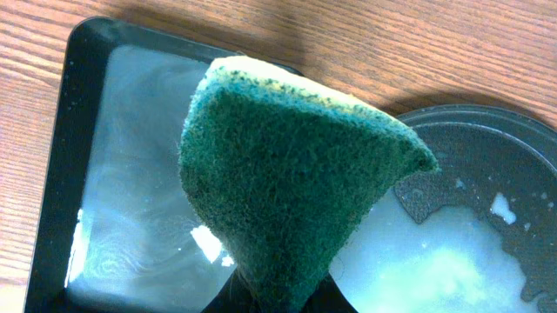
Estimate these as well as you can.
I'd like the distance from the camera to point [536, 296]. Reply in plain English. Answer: Close to 29.9 cm.
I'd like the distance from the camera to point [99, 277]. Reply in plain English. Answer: Close to 26.8 cm.
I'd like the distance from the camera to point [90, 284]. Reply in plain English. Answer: Close to 26.8 cm.
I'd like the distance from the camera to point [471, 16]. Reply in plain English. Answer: Close to 26.3 cm.
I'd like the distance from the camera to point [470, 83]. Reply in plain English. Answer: Close to 27.1 cm.
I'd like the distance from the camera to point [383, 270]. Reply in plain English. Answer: Close to 28.5 cm.
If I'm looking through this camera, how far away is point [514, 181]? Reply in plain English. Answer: It's 28.1 cm away.
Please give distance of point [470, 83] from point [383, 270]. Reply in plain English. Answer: Best guess: 20.4 cm.
